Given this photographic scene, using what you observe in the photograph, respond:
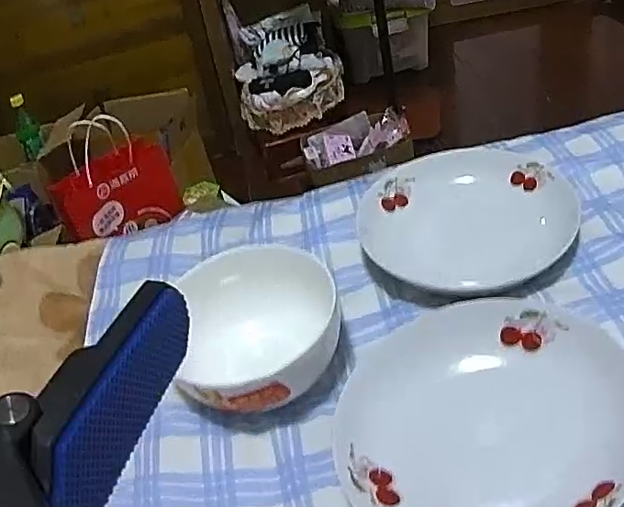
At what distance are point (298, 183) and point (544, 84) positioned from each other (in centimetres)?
83.0

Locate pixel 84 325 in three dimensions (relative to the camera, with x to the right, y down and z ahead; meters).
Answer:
(-0.204, 0.072, 0.479)

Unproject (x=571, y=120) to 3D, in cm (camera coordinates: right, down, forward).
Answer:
(69.2, -34.3, 137.3)

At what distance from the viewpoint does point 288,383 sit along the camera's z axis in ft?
1.151

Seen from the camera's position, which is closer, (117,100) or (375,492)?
(375,492)

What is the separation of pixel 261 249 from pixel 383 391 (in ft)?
0.474

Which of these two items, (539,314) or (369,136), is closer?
(539,314)

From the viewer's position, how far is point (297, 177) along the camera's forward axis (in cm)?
135.5

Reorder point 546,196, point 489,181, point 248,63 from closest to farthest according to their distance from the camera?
point 546,196 < point 489,181 < point 248,63

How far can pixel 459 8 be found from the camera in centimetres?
195.1

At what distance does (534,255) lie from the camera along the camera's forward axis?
429 mm

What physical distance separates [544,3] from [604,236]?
77.34 inches

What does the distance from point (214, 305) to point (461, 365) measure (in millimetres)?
188

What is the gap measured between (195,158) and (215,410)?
38.62 inches

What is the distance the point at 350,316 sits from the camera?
43.9 centimetres

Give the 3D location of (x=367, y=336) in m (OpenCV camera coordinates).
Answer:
(0.039, 0.062, 0.418)

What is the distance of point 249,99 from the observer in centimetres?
133.9

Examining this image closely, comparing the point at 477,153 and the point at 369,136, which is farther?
the point at 369,136

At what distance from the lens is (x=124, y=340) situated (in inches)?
3.79

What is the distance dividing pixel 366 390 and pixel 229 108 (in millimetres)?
1180

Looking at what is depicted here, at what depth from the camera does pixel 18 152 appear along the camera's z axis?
1.124 m

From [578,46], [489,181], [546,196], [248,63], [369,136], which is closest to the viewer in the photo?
[546,196]

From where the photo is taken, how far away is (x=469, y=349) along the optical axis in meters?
0.376
